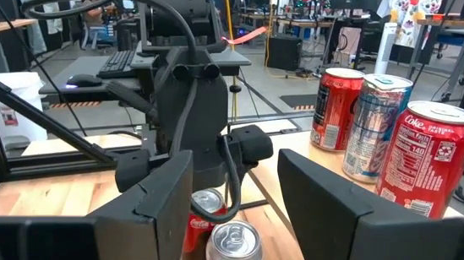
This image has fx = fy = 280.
Prompt: remaining TCP advance to the red can at (435,134) (inches)? Digits only.
Response: 5.1

Prompt: From the jaws, how far left or right is the red can at (435,134) (inches)?
Response: 7.6 to the right

Prompt: fingertips to the Diet Coke can at (234,246) under 4 in? (Y/N)
Response: N.

Prompt: I'd like the distance from the camera to the slim can at (386,89). [inches] Digits only.
Response: 12.3

Prompt: teleop check: sideways distance from claw to the slim can at (386,89) (inches)?
Response: 7.4 to the right

